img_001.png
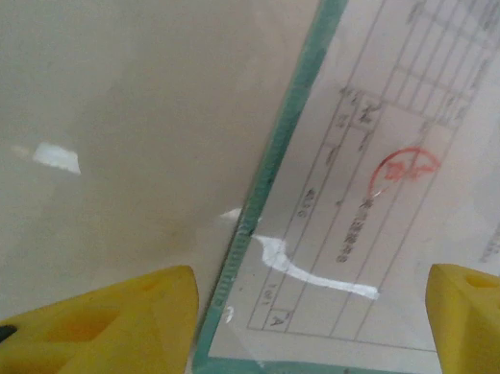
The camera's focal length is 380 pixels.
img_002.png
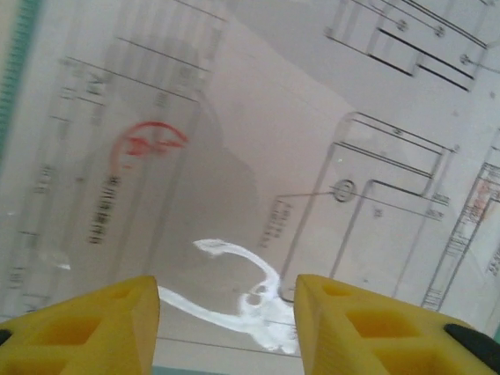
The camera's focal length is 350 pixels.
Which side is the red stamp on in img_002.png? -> left
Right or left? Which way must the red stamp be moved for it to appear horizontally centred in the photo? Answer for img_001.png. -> left
